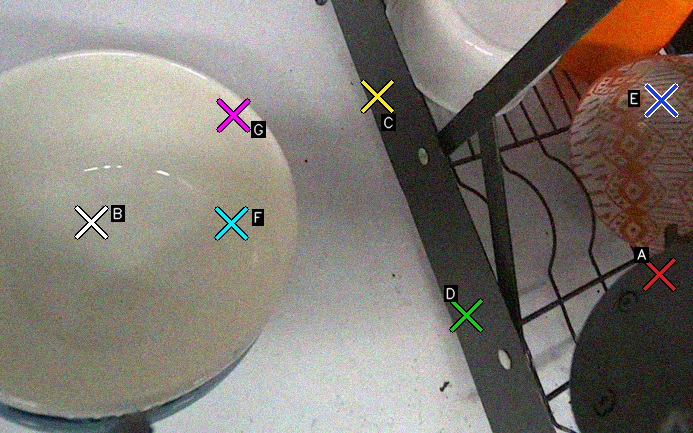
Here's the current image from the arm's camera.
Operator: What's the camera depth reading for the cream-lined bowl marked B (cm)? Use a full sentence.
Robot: The depth of the cream-lined bowl marked B is 22.7 cm.
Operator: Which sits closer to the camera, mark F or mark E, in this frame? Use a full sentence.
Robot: Comparing mark F with mark E, the nearer to the camera is mark F.
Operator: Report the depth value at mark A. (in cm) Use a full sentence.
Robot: The distance between the lens and mark A is 13.7 cm.
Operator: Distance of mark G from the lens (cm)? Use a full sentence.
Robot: Mark G appears at a camera distance of 21.1 cm.
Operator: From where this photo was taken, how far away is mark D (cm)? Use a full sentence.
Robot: The range from the camera to mark D is 27.1 cm.
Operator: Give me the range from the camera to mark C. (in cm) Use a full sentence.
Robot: The z-distance from the camera to mark C is 29.4 cm.
